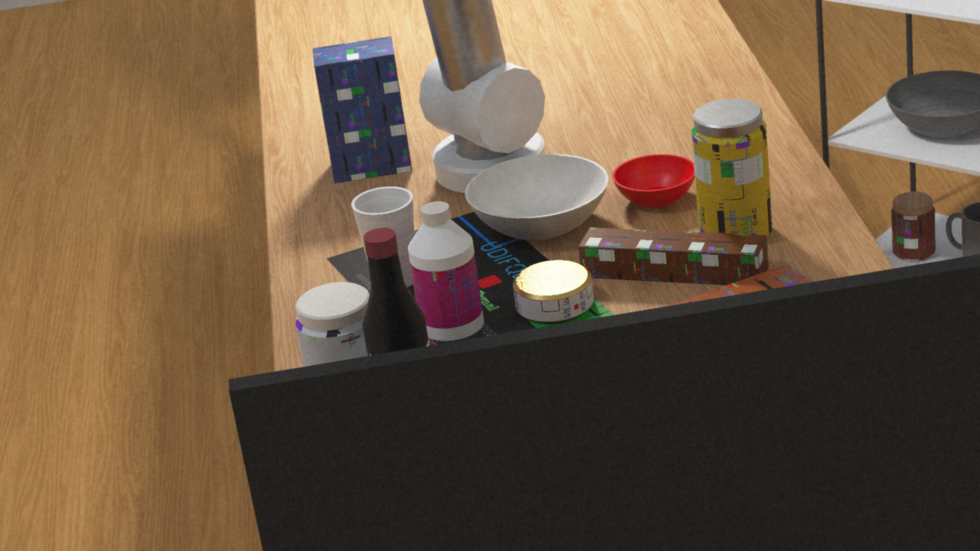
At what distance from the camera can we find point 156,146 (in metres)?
4.489

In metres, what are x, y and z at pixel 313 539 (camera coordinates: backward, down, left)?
(-1.753, 0.228, 0.152)

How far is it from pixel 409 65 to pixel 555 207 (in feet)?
1.794

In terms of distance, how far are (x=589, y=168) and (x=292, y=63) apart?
0.695 meters

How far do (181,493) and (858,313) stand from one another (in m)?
1.750

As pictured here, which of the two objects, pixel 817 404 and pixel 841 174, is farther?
pixel 841 174

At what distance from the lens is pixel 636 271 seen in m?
2.221

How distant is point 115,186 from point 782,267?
2.427 meters

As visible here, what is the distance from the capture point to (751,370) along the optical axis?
5.669 ft

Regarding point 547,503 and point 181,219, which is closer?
point 547,503

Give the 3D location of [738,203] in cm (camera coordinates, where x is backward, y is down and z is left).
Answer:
(-223.2, -8.0, -27.3)

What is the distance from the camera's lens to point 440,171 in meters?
2.482

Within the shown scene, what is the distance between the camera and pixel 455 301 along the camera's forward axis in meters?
2.139

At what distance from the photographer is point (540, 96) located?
2457 mm

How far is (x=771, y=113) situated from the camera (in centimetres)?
257.3

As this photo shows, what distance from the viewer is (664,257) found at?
2201 millimetres

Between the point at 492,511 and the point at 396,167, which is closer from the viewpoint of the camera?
the point at 492,511
